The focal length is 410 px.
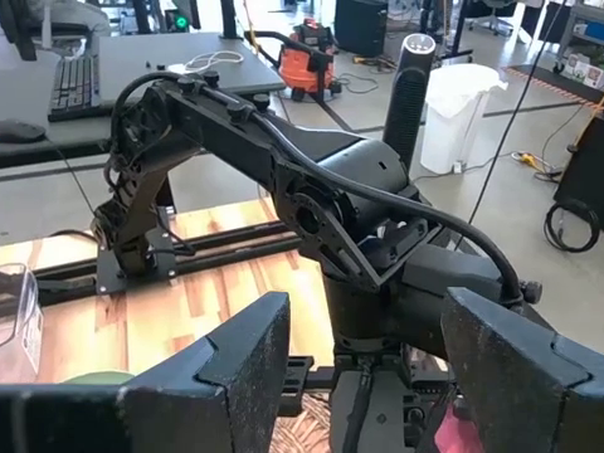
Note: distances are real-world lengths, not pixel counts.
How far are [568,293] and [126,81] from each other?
1904mm

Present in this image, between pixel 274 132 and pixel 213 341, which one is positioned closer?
pixel 213 341

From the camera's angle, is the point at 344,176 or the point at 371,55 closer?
the point at 344,176

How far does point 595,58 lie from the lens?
354.5 centimetres

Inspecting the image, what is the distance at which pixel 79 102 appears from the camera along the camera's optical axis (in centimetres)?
107.1

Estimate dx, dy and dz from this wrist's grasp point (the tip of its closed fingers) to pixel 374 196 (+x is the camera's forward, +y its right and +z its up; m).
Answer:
(0.132, 0.024, 0.037)

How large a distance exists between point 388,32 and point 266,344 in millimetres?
5106

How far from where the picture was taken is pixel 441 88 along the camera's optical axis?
2285 mm

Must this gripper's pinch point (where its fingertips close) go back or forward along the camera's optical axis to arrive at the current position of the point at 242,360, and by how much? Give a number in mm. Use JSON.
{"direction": "back", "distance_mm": 40}

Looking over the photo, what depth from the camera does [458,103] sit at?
2.263 meters

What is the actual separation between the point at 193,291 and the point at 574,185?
219.3 cm

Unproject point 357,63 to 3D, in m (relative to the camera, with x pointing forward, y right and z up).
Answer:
(4.378, 0.606, 1.744)

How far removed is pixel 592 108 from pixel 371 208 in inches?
162.21

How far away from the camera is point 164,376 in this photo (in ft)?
0.206

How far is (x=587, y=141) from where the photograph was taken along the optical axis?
1.981m

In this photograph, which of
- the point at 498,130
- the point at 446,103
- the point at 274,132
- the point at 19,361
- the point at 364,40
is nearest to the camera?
the point at 274,132

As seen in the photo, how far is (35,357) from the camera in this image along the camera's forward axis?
22.97 inches

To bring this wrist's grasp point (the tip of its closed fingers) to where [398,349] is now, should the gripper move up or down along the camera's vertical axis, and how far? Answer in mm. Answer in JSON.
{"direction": "down", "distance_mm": 69}

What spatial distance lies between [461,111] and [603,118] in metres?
0.702

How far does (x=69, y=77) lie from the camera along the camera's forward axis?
3.936ft

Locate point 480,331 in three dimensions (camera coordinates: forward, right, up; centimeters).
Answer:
(8.1, 3.6, -2.2)

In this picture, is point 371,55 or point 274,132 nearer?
point 274,132

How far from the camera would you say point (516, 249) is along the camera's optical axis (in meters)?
1.999

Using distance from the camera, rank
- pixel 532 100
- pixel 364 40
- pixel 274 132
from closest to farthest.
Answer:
pixel 274 132 < pixel 532 100 < pixel 364 40

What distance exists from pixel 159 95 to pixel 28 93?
105.3 cm

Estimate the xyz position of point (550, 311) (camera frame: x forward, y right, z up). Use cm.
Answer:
(168.1, 106.9, -36.6)

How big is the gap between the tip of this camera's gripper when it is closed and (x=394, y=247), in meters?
0.143
